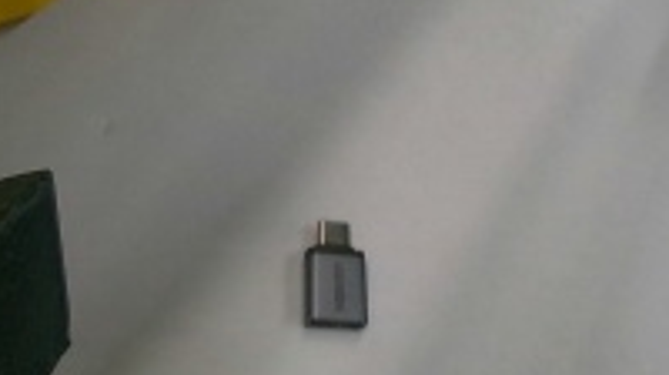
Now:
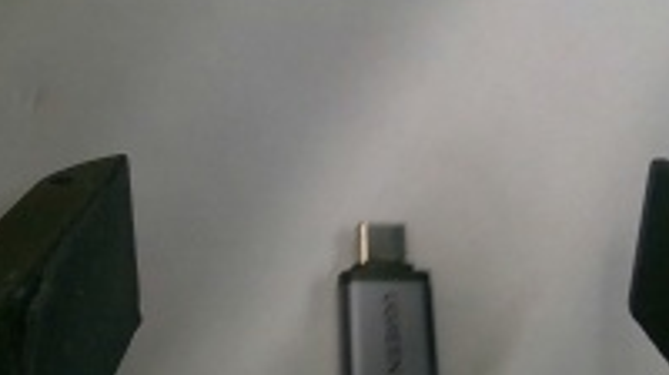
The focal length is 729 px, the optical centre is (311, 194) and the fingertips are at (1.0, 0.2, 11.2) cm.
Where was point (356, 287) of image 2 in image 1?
[317, 257]
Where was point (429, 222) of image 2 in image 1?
[366, 223]
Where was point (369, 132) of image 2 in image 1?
[329, 162]
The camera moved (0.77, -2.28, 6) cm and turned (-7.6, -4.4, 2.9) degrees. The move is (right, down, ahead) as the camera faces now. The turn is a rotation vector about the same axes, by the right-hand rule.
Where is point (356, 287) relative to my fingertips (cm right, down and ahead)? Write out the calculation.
In image 1: (317, 257)
Lens distortion: small
Corrected for the turn = (317, 257) rotated by (7.6, 4.4, -2.9) degrees = (374, 158)
Shift in y = 158 - 287 = -129 px
Pixels from centre = 158 - 194 = -36 px
Depth = (focal length * move down - pixels from centre * move ahead) / shift = (729 * (-2.28) - (-36) * 6) / (-129) = (-1662.12 - (-216)) / (-129) = -1446.12 / (-129) = 11.2 cm
Right of the camera = (x - centre x) * depth / focal length = (356 - 311) * 11.2 / 729 = 0.7 cm
Down from the camera = (y - centre y) * depth / focal length = (287 - 194) * 11.2 / 729 = 1.4 cm
Offset = (right, down, depth) - fingertips = (0.7, 1.4, 11.2) - (1.0, 0.2, 11.2) = (-0.3, 1.2, 0.0) cm
Is that point where the fingertips would close? maybe
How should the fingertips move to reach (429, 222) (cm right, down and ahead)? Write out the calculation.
In image 1: (366, 223)
Lens distortion: small
Corrected for the turn = (366, 223) rotated by (7.6, 4.4, -2.9) degrees = (422, 122)
Shift in y = 122 - 222 = -100 px
Pixels from centre = 122 - 194 = -72 px
Depth = (focal length * move down - pixels from centre * move ahead) / shift = (729 * (-2.28) - (-72) * 6) / (-100) = (-1662.12 - (-432)) / (-100) = -1230.12 / (-100) = 12.3 cm
Right of the camera = (x - centre x) * depth / focal length = (429 - 311) * 12.3 / 729 = 2.0 cm
Down from the camera = (y - centre y) * depth / focal length = (222 - 194) * 12.3 / 729 = 0.5 cm
Offset = (right, down, depth) - fingertips = (2.0, 0.5, 12.3) - (1.0, 0.2, 11.2) = (1.0, 0.3, 1.1) cm
Is that point where the fingertips would close? maybe
